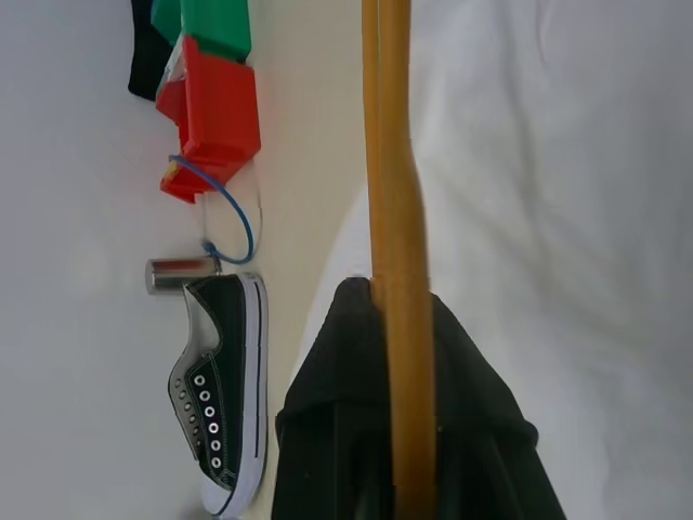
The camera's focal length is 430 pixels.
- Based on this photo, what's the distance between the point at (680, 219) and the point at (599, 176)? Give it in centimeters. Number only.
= 3.3
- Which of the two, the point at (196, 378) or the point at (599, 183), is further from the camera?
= point at (196, 378)
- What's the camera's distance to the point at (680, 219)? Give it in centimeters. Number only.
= 14.7
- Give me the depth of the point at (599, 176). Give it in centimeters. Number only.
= 16.8
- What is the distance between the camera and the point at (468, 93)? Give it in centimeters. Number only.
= 21.6
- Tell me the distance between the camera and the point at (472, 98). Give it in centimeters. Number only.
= 21.4
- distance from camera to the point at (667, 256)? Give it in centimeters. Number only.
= 15.0
